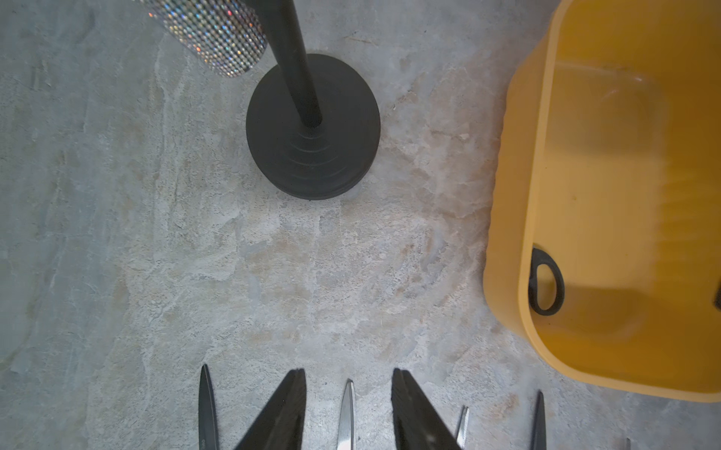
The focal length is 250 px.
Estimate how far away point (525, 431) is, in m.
0.207
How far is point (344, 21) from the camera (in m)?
0.216
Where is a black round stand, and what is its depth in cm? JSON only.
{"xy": [314, 117], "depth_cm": 18.0}
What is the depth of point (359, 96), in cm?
19.5
